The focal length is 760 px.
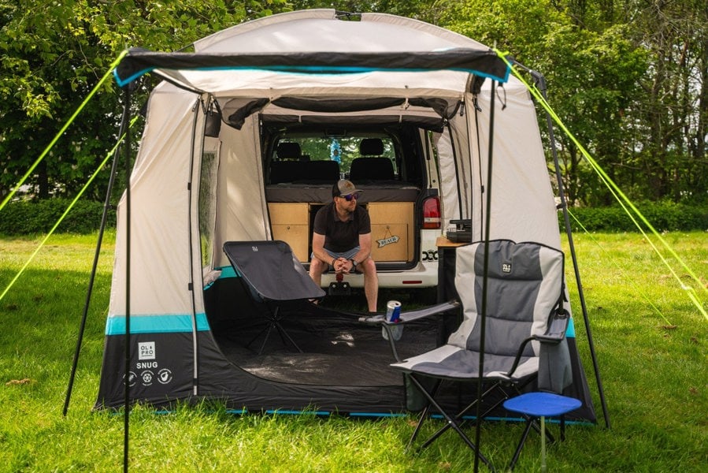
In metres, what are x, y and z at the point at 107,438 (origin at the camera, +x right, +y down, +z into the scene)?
(-1.26, 1.03, 3.88)

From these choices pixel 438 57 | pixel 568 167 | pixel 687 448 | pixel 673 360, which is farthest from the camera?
pixel 568 167

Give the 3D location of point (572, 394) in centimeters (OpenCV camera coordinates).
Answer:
(120, 87, 416)

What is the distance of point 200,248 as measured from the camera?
4.62m

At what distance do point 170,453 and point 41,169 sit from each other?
13.5 m

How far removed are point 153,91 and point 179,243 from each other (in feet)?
3.02

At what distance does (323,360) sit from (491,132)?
108 inches

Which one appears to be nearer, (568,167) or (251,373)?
(251,373)

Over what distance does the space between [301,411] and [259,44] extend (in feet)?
7.33

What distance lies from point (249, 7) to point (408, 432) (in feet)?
36.8

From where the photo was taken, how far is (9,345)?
5703 mm

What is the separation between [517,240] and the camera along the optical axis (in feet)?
14.9

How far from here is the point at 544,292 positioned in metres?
4.06

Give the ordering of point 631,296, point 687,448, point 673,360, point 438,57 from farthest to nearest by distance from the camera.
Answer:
point 631,296 → point 673,360 → point 687,448 → point 438,57

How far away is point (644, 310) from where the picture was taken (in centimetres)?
714

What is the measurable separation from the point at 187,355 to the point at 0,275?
499cm

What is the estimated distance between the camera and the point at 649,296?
7.74m

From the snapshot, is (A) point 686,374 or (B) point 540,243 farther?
(A) point 686,374

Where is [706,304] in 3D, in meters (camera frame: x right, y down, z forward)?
(3.51, 0.68, 7.54)

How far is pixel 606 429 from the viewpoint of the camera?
4055mm

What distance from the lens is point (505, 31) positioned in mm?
15445

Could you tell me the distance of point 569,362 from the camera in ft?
12.2

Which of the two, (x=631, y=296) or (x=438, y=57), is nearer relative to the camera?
(x=438, y=57)
